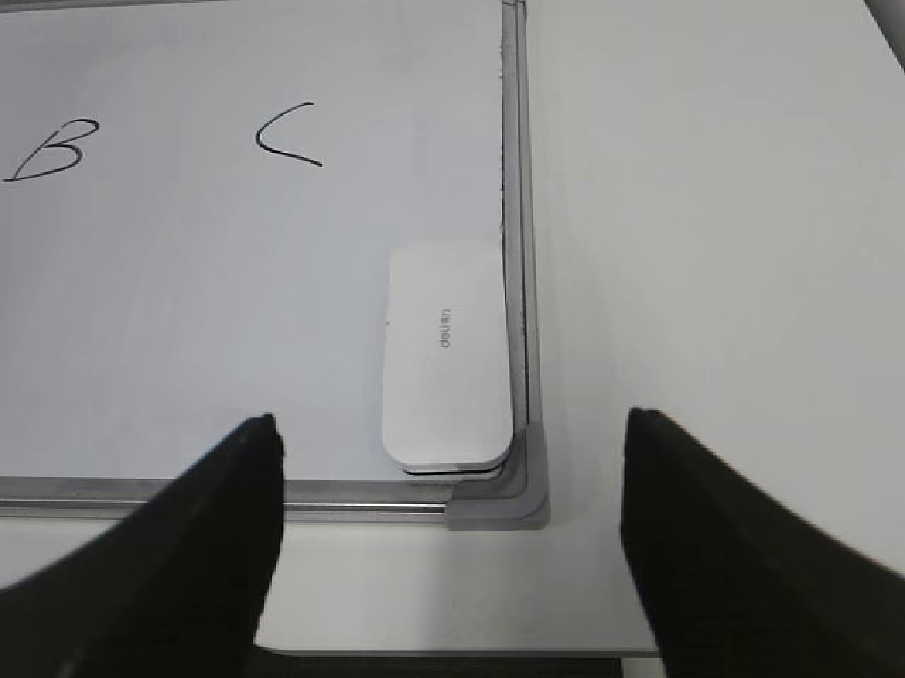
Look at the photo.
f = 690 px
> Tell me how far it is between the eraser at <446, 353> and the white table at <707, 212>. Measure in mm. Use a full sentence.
The distance of the eraser at <446, 353> from the white table at <707, 212> is about 196 mm.
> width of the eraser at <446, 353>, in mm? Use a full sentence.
The real-world width of the eraser at <446, 353> is close to 63 mm.
